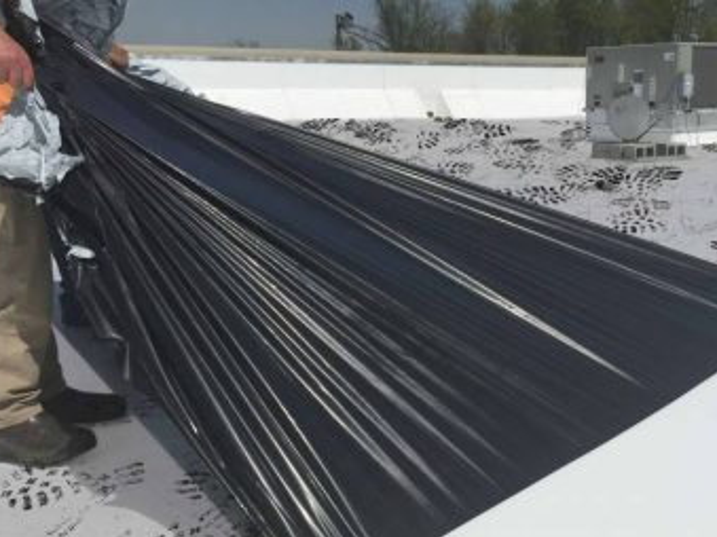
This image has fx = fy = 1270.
Question: The work boot at (85, 406) from pixel (354, 339), distance?
(A) 0.21 m
(B) 0.83 m
(C) 0.11 m
(D) 0.42 m
Answer: B

Question: What's the z-distance of the wrinkled plastic film at (371, 316) from the camera?
(A) 3.07 m
(B) 2.12 m
(C) 1.46 m
(D) 1.01 m
Answer: A

Question: What's the distance to the work boot at (85, 406) from the camera position?
(A) 3.35 m
(B) 1.74 m
Answer: A

Question: So how far away from us is pixel (354, 339) in this picture?
(A) 4.39 m
(B) 3.03 m
Answer: B

Question: What is the direct line distance between pixel (364, 210) and the wrinkled plastic film at (371, 316)?
(A) 0.71 m
(B) 0.37 m
Answer: B

Question: What is the true 3D distance from pixel (345, 354) to pixel (5, 480)?
(A) 0.90 m
(B) 4.02 m
(C) 1.90 m
(D) 8.50 m
Answer: A

